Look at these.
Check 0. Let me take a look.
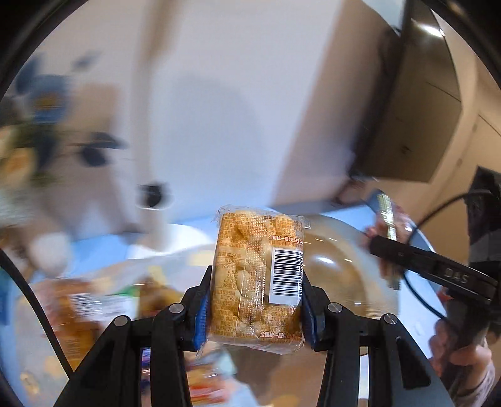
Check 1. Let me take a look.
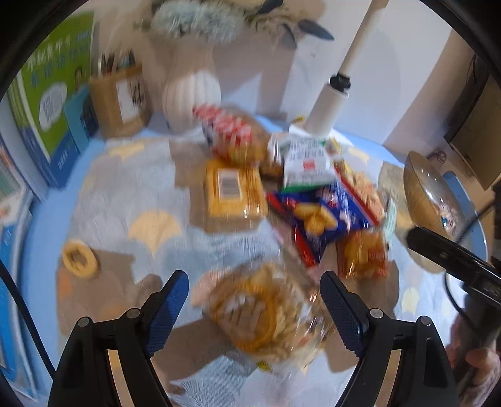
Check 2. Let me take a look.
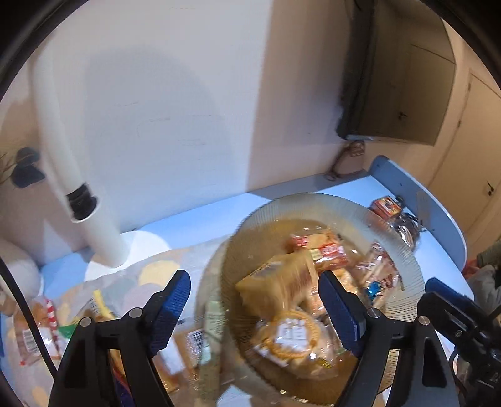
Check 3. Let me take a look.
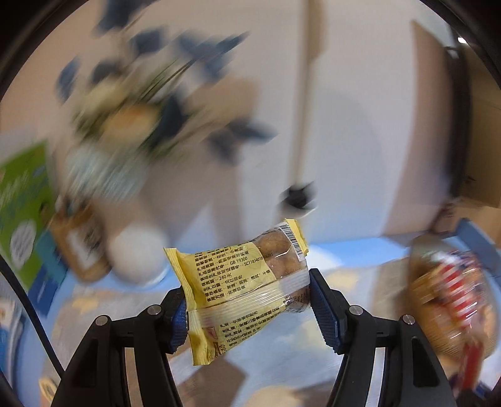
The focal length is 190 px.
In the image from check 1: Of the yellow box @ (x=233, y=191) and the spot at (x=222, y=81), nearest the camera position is the yellow box @ (x=233, y=191).
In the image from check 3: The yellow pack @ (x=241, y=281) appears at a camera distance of 9 cm.
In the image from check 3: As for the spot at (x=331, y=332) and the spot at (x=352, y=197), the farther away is the spot at (x=352, y=197).
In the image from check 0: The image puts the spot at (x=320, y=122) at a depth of 34 cm.
